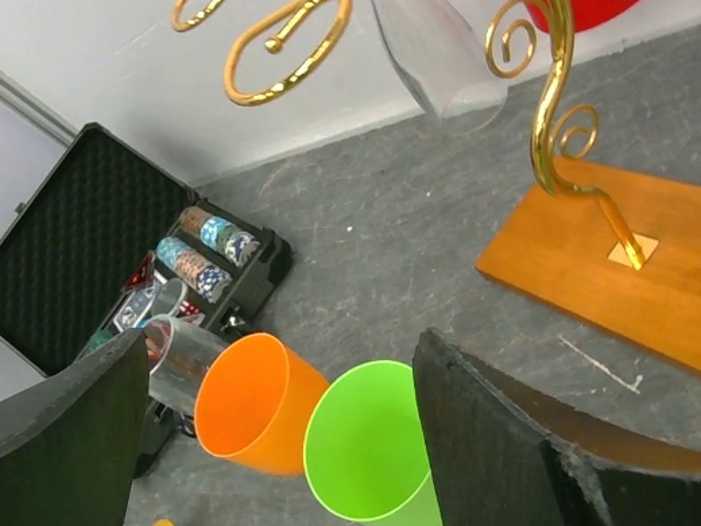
* **est. distance the point at (166, 459) to the rack located at (547, 96) (inches):** 21.2
* **est. distance the point at (667, 178) to the point at (46, 448) (inches):** 19.3
* **est. distance the point at (366, 474) to the point at (421, 194) (inches):** 13.7
* **est. distance the point at (568, 517) to the point at (287, 273) (inches):** 24.3
